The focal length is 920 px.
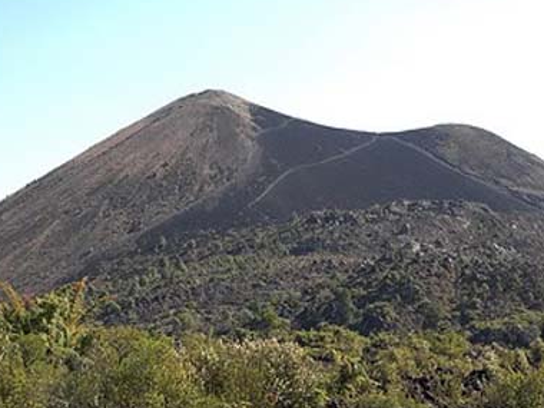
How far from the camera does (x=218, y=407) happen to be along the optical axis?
537 inches

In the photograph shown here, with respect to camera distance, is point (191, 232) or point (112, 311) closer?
point (112, 311)

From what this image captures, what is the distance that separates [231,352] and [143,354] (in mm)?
2185

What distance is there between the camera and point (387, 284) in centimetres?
4999

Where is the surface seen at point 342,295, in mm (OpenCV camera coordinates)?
(3711, 4800, 47964)

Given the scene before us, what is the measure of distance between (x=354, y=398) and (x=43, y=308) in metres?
6.85

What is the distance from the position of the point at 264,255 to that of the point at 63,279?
49.2 ft

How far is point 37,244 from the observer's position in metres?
76.8

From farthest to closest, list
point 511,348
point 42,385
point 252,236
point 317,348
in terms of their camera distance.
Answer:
1. point 252,236
2. point 511,348
3. point 317,348
4. point 42,385

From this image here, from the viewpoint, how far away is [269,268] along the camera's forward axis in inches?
2371

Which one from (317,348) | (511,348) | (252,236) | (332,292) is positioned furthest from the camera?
(252,236)

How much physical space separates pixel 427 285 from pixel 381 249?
1311cm

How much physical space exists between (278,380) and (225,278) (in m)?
44.1

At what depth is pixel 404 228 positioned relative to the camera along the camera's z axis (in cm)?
6758

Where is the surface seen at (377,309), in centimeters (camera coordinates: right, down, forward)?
(530, 533, 4605)

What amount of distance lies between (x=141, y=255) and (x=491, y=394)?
52.3 meters

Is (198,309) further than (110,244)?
No

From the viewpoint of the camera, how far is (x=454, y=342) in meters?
33.2

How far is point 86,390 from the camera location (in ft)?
42.3

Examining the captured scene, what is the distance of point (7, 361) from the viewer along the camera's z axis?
1283cm

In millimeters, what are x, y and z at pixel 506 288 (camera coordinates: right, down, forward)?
(12758, 4605, 49850)

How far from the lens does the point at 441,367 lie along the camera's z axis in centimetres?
2705

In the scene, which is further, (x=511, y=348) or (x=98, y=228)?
(x=98, y=228)
